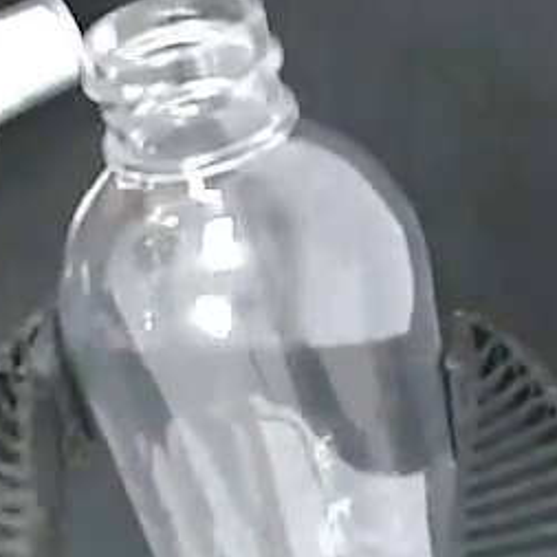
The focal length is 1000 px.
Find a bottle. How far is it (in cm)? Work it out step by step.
Location: (252, 333)
Edges: (83, 390), (442, 355)
Apparent span = sqrt((442 - 83)^2 + (390 - 355)^2) = 361 px
Actual span: about 4.3 cm
Distance = focal length * actual span / apparent span = 1000 * 4.3 / 361 = 11.9 cm
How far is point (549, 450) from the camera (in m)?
0.10
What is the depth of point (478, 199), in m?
0.24
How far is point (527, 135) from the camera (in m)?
0.25
